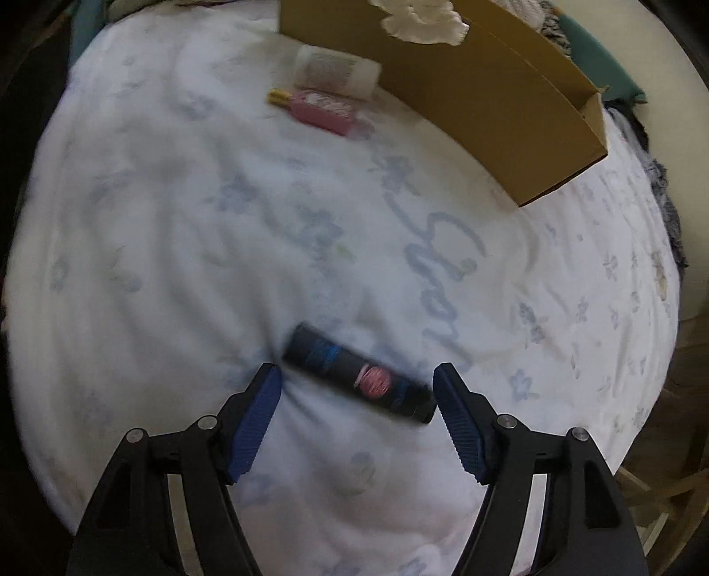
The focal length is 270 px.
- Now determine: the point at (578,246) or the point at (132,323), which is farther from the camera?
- The point at (578,246) is further away.
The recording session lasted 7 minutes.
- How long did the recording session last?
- The recording session lasted 7 minutes.
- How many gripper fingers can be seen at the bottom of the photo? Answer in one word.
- Two
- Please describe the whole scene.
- A black gripper is held over a pale cloth with a faint floral pattern. A dark cylindrical object lies near the gripper's fingers, and farther back there are a small pinkish-red item, a white cylindrical container and an open cardboard box.
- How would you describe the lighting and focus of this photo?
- Dim lighting, somewhat blurry
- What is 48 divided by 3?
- 48 divided by 3 is 16.
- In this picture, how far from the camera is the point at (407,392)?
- Somewhere near 113 mm.
